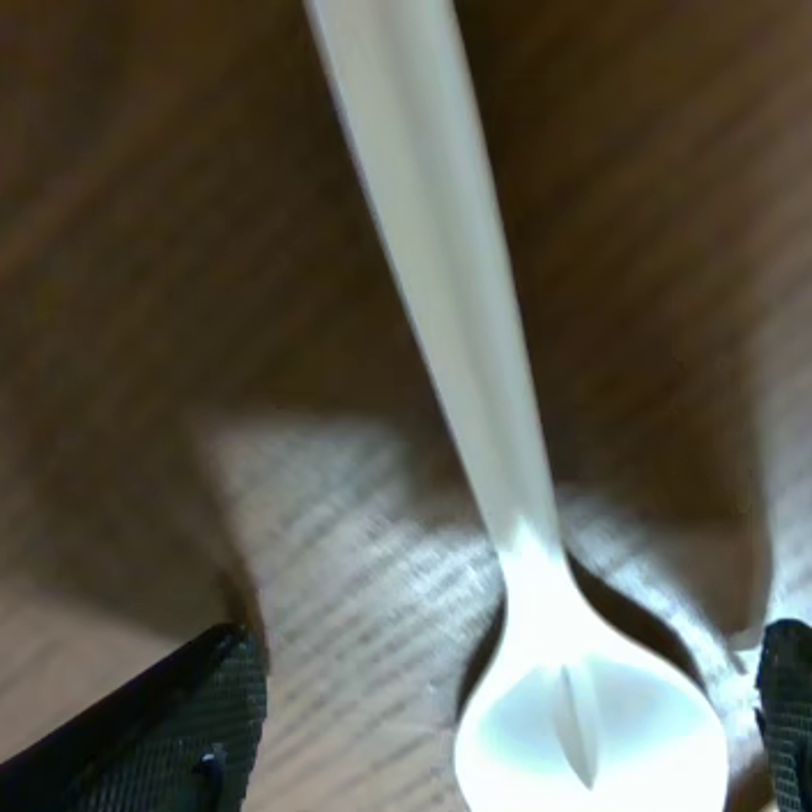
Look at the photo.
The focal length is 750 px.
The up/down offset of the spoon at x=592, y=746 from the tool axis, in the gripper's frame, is 1.4 cm down.
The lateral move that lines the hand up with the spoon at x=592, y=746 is 1.3 cm right.
